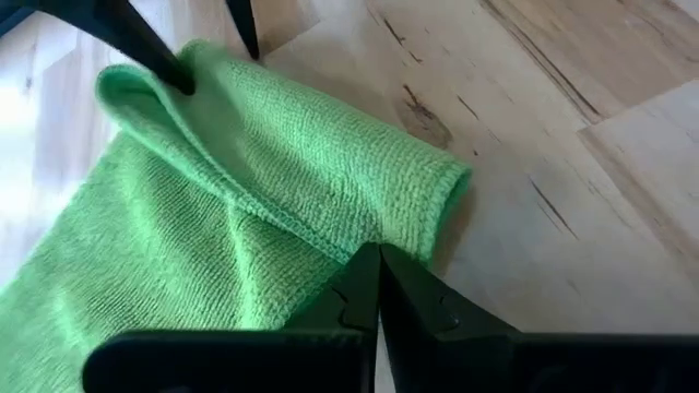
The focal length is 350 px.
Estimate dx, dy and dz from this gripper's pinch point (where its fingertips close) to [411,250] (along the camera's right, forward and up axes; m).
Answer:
(0.007, -0.009, 0.005)

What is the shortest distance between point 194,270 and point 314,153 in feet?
0.197

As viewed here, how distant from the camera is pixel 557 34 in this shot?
0.376 ft

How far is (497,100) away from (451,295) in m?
0.074

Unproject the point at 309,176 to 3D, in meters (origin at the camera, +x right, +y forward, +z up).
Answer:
(-0.014, 0.117, 0.008)

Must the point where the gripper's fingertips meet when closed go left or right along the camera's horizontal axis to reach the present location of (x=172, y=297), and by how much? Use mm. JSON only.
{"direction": "left", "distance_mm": 75}

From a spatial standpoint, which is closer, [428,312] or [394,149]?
[428,312]

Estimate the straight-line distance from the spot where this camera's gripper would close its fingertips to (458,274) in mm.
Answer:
22

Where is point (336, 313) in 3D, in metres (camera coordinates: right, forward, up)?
(-0.003, 0.064, -0.021)

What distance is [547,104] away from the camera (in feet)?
0.358

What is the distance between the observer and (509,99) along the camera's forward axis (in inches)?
4.50

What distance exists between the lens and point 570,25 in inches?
4.50

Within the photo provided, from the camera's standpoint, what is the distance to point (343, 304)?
6.7 centimetres

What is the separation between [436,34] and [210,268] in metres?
0.119

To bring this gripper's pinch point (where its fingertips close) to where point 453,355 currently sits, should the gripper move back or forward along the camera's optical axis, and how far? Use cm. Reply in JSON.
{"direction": "back", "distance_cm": 5.7}

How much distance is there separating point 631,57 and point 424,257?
8.6 centimetres

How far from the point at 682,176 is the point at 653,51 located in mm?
39

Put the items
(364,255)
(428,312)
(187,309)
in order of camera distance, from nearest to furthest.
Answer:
(428,312) → (364,255) → (187,309)

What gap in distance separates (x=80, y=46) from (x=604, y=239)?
0.287m

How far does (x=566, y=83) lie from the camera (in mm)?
109

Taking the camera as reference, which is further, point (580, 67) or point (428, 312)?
point (580, 67)

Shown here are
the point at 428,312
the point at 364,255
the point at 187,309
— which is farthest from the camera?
the point at 187,309

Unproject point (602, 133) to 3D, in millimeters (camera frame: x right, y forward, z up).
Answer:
(71, 100, 19)

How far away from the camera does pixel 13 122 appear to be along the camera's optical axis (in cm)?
21.3

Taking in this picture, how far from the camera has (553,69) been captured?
0.112 m

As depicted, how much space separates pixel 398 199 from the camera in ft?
0.340
